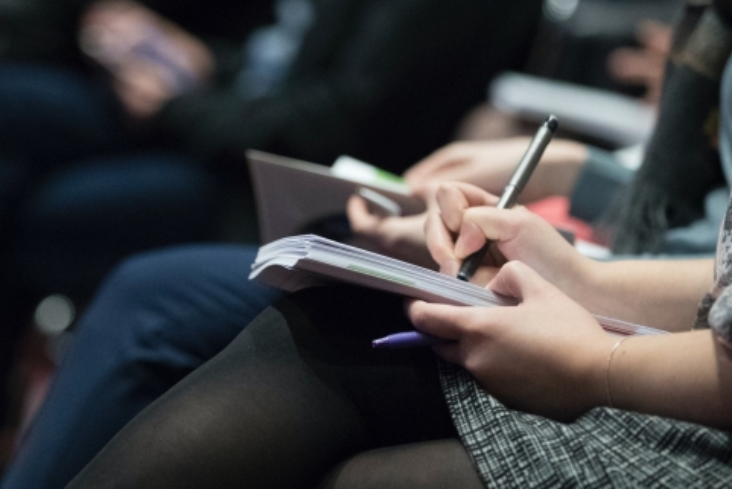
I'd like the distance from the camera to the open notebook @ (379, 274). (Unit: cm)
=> It's about 119.3 centimetres away.
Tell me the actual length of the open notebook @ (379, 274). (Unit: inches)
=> Somewhere around 11.4 inches.
